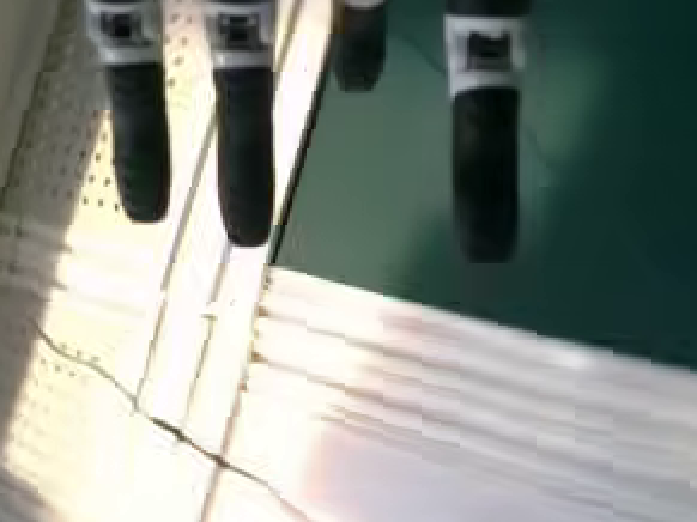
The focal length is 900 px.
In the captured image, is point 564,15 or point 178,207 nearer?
point 564,15

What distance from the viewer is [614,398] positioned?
649 mm

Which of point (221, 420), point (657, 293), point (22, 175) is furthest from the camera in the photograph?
point (22, 175)

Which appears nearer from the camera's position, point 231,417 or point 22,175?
point 231,417

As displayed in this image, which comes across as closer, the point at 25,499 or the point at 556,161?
the point at 556,161

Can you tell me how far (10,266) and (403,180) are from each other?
478mm

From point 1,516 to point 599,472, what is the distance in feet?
2.01

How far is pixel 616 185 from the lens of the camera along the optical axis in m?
0.67

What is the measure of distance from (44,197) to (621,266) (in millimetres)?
626

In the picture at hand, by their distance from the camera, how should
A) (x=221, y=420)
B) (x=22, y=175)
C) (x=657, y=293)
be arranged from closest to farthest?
(x=657, y=293) < (x=221, y=420) < (x=22, y=175)

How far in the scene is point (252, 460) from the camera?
78.4 cm

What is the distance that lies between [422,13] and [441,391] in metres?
0.33

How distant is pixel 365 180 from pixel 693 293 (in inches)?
11.53

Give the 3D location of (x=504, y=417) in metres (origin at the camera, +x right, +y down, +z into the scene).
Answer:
(0.120, 0.121, 0.687)

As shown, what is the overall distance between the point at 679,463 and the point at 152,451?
1.528 feet

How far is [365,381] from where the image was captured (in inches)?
29.45

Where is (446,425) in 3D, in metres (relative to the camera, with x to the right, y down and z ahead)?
(0.078, 0.130, 0.709)

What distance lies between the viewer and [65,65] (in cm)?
100.0

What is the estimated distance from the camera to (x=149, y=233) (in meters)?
0.88

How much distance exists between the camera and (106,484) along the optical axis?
0.84 m

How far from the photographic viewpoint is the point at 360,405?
74.5 centimetres

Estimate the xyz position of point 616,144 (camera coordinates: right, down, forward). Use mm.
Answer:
(207, -86, 674)

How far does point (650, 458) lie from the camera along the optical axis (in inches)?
24.80
